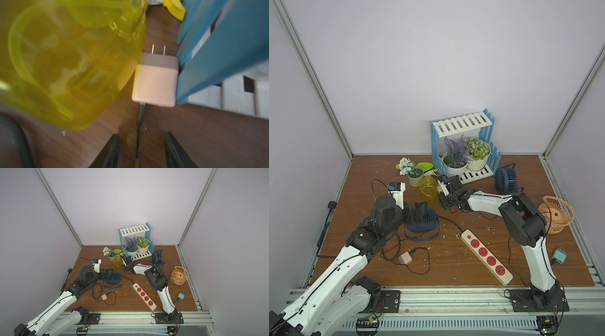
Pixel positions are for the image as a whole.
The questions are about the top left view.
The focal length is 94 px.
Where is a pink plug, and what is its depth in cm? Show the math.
Location: (155, 81)
Edges: (152, 104), (159, 54)
Span in the image = √((159 - 152)² + (104 - 54)²) = 50 px
Physical span ≈ 4.8 cm
Depth = focal length · physical span / span in the image = 94 · 4.8 / 50 = 9.0 cm
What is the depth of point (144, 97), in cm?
8.8
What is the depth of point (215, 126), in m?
0.097
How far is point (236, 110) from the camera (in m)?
0.084
